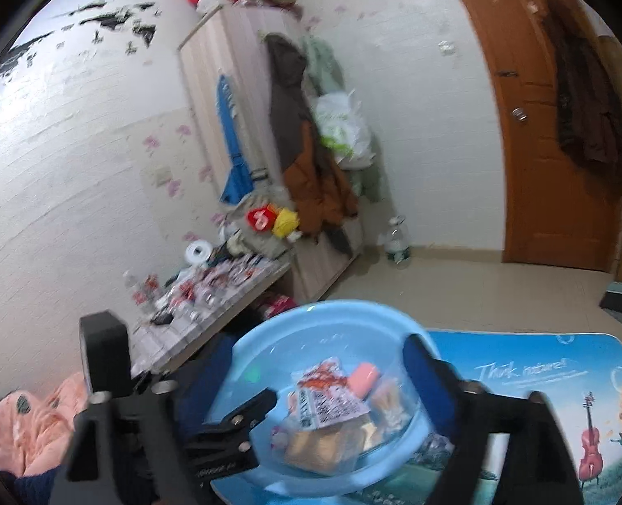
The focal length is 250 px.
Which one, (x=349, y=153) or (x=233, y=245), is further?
(x=233, y=245)

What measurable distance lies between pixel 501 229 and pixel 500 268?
24.1 centimetres

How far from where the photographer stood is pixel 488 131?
1.001 meters

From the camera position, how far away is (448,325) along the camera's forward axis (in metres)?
1.021

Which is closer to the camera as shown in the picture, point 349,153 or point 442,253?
point 349,153

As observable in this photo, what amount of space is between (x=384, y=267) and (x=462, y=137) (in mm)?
984

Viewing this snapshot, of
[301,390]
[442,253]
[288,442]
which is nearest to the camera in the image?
[288,442]

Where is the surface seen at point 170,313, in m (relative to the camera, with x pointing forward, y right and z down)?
(0.883, -0.574, 0.238)

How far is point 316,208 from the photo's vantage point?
3.580 feet

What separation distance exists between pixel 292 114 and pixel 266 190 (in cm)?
33.9

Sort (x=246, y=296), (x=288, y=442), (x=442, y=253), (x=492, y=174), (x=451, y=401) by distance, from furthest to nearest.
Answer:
1. (x=442, y=253)
2. (x=492, y=174)
3. (x=246, y=296)
4. (x=288, y=442)
5. (x=451, y=401)

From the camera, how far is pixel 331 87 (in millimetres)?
1176

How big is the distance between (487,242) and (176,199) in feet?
5.944

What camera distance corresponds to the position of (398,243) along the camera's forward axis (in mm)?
1552

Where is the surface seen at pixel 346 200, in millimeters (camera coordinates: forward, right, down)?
(1166, 166, -248)

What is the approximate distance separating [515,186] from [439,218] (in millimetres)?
548

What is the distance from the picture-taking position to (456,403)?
0.062 m

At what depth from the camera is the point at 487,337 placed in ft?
1.003

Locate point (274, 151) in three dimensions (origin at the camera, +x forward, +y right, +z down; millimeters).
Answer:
(1024, -160, -438)

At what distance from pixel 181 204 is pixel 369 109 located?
1.208 metres

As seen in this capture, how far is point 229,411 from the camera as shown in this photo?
0.230 meters

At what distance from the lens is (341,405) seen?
0.235m

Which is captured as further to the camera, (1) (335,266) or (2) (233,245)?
(1) (335,266)
